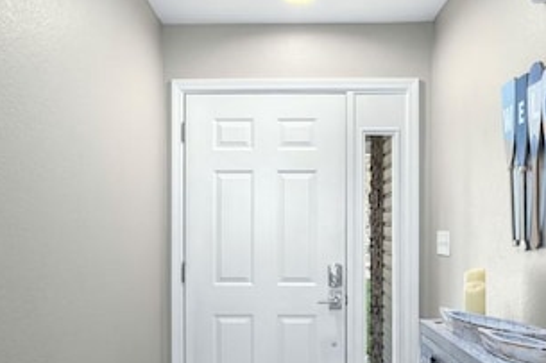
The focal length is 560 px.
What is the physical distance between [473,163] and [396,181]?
691 mm

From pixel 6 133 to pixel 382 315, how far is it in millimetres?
2280

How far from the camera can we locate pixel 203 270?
3116 millimetres

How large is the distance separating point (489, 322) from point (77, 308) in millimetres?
1336

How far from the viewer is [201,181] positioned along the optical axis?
3.16 meters

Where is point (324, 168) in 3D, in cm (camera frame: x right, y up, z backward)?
(29, 6, -313)

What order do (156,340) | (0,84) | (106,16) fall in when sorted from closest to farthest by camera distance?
1. (0,84)
2. (106,16)
3. (156,340)

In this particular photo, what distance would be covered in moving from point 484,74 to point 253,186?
1.33 m

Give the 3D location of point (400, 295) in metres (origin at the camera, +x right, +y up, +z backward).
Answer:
(0.70, -0.63, -3.05)

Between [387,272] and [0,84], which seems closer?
[0,84]

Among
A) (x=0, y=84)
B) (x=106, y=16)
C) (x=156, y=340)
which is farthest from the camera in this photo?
(x=156, y=340)

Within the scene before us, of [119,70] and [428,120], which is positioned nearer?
[119,70]

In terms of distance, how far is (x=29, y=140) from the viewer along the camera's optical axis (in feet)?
5.18

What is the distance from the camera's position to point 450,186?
2.80 meters

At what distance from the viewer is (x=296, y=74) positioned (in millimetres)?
3179

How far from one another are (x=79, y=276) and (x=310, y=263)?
1470mm

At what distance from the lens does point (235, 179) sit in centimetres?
315

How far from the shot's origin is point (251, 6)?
2.99m

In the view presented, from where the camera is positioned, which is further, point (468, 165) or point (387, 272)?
point (387, 272)

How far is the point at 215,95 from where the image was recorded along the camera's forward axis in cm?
320

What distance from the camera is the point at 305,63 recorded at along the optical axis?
125 inches

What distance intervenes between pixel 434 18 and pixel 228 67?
115cm

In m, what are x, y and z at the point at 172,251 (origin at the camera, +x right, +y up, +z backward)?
(-0.55, -0.39, -3.10)
